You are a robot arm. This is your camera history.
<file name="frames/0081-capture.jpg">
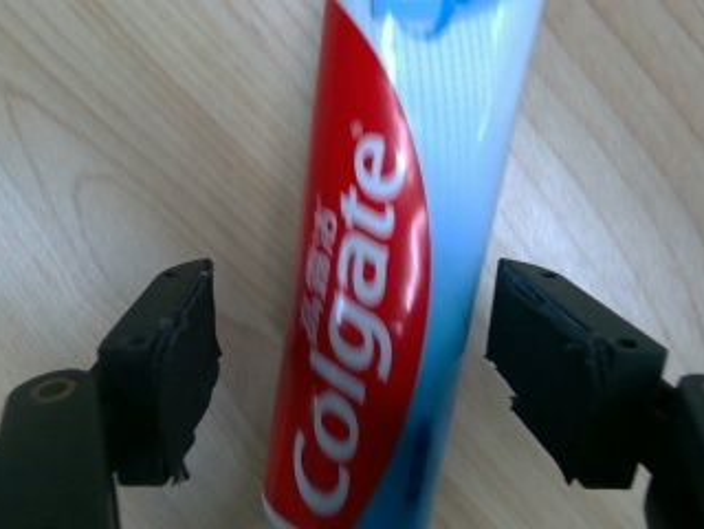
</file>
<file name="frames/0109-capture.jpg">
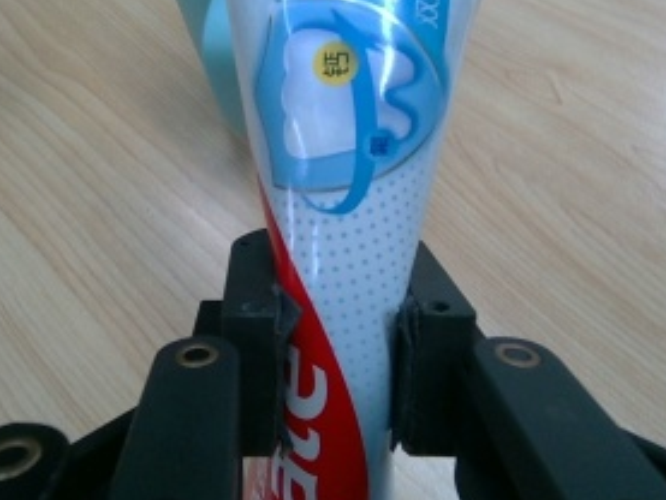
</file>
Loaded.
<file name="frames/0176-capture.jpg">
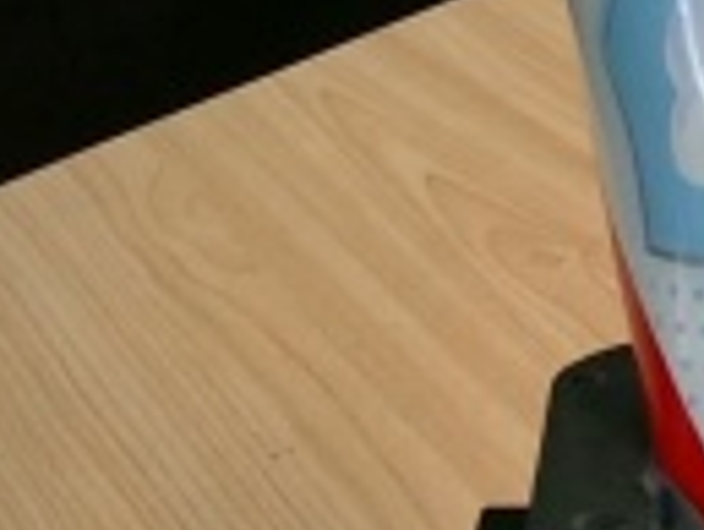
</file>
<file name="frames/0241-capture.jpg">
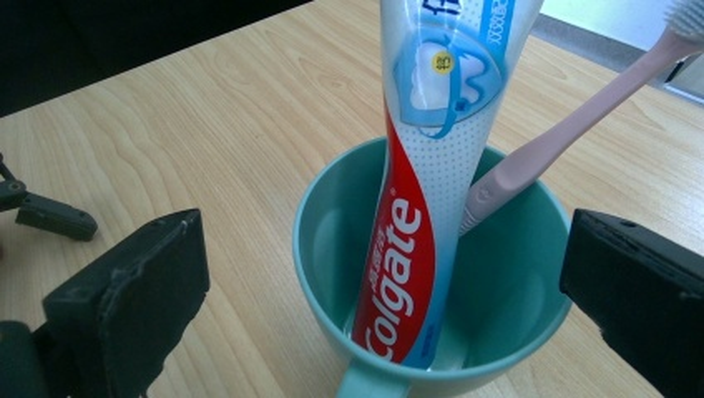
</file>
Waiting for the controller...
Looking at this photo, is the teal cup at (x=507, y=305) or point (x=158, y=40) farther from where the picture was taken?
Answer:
point (x=158, y=40)
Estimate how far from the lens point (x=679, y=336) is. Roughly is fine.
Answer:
6 centimeters
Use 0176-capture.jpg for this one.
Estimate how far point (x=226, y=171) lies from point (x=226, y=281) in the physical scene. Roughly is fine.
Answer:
6 centimeters
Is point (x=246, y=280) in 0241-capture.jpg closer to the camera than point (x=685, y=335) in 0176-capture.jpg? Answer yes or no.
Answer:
no
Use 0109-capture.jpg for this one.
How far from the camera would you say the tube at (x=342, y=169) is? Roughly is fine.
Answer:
7 centimeters
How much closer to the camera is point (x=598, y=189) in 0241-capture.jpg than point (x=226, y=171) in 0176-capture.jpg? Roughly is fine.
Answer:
16 centimeters
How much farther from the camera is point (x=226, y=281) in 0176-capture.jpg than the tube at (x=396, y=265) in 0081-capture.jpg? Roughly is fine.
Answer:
26 centimeters
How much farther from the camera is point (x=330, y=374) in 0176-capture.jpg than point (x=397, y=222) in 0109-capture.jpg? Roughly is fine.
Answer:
23 centimeters
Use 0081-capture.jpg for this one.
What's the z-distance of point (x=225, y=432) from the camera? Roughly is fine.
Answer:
13 centimeters
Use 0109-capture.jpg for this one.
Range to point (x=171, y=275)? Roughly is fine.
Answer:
22 centimeters
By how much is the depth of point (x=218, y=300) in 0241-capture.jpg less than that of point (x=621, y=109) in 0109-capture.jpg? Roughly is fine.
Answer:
5 centimeters
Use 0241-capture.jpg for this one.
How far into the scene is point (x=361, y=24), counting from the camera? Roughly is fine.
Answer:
40 centimeters
